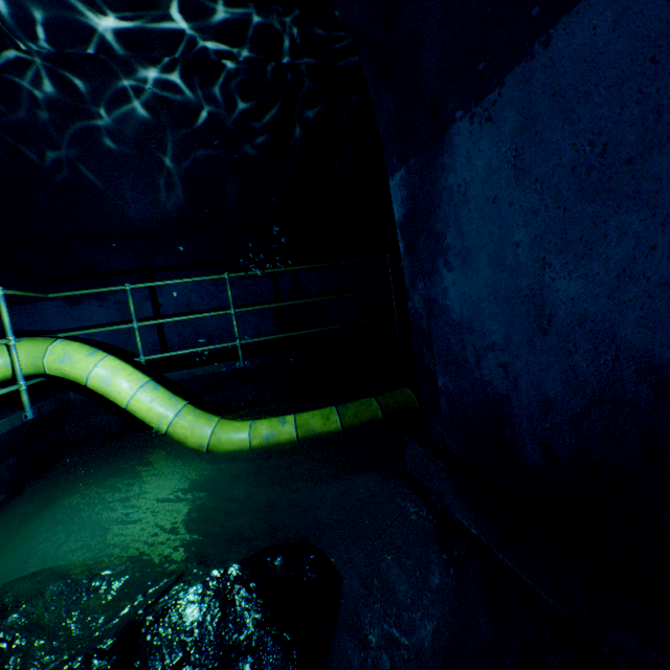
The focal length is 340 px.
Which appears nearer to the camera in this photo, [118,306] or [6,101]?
[6,101]

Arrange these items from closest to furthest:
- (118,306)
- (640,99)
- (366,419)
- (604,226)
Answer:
(640,99) < (604,226) < (366,419) < (118,306)

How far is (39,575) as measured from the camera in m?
2.00

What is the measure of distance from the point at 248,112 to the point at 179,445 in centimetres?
488

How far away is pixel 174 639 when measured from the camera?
1353 millimetres

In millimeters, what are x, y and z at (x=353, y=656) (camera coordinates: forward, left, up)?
(1354, -74, -1301)

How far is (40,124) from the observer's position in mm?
4383

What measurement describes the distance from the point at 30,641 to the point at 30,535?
5.87ft

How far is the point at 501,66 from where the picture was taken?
1.10 meters

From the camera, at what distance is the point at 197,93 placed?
4.55m

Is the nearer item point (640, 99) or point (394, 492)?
point (640, 99)

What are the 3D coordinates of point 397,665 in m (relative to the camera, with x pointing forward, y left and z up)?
(1.25, -0.23, -1.23)

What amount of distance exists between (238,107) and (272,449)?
187 inches

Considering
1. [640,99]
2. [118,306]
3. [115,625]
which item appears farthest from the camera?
[118,306]

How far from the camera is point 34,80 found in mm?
3977

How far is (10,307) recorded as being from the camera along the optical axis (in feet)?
17.0

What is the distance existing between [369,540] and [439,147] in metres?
2.01

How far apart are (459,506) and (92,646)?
175 cm

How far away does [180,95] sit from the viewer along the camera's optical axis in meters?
4.53

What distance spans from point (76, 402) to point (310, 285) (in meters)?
4.01

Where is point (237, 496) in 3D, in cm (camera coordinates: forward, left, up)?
(280, 82, -135)

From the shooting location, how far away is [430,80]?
1436 mm

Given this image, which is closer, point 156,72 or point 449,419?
point 449,419
